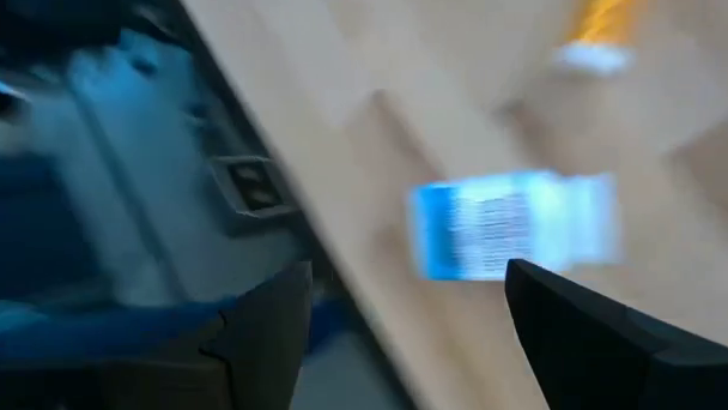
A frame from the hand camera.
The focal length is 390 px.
Input: Farther one, the spot at column 417, row 248 or the spot at column 674, row 44?
Output: The spot at column 417, row 248
Input: Is the spot at column 607, row 330 or the spot at column 413, row 381 the nearer one?
Output: The spot at column 607, row 330
Input: Which one is farther, camera-wise: the spot at column 632, row 66 or the spot at column 285, row 219?
Output: The spot at column 285, row 219
Input: Work out how far the spot at column 509, row 216 is from the camera's viewpoint.
Output: 16.5 cm
